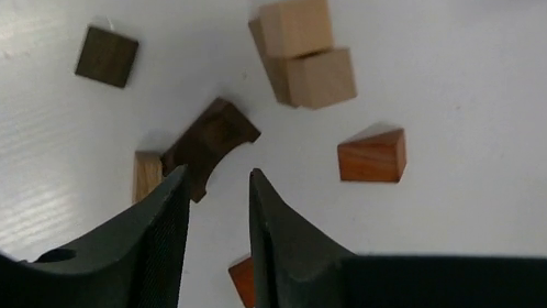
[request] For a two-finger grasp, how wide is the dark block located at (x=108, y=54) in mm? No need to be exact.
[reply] approx. 29 mm
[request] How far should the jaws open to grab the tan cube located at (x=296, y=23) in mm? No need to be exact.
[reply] approx. 40 mm
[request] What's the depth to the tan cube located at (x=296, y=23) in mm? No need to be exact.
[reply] approx. 232 mm
